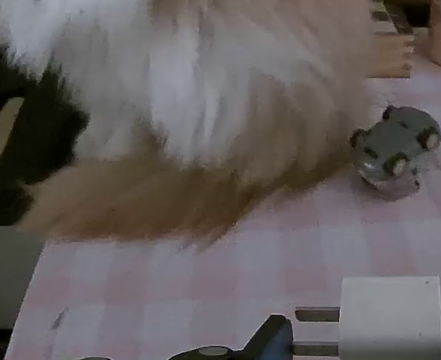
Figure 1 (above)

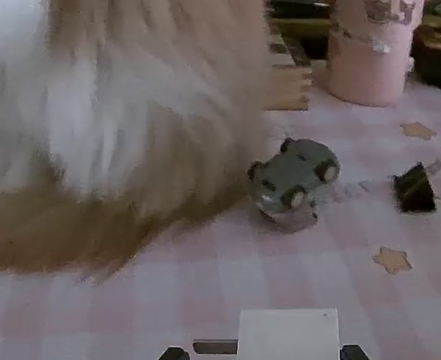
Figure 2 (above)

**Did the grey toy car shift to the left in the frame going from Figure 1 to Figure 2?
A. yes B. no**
A. yes

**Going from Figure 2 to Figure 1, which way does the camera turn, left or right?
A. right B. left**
B. left

